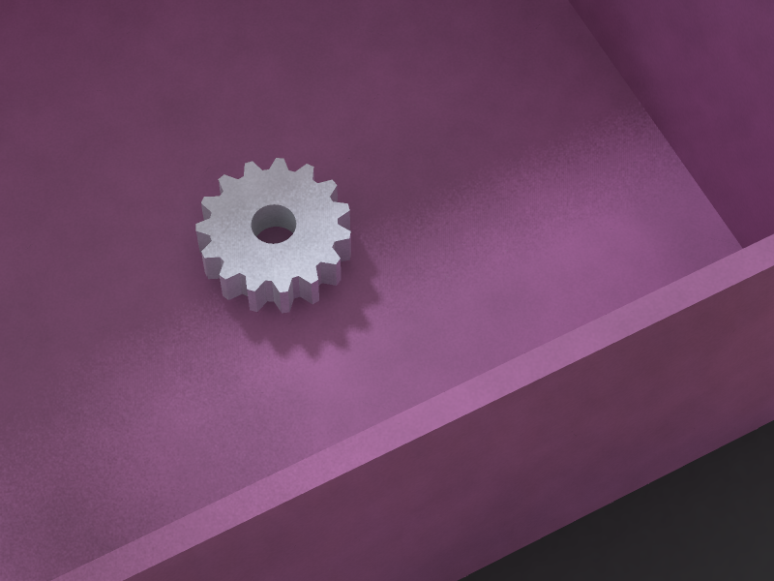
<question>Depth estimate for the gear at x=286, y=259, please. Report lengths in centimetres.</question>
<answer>53.1 cm</answer>
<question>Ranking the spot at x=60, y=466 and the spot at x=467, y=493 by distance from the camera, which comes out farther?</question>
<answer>the spot at x=60, y=466</answer>
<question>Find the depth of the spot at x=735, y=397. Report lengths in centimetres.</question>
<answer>48.7 cm</answer>
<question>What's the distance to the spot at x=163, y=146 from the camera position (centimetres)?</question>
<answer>56.5 cm</answer>
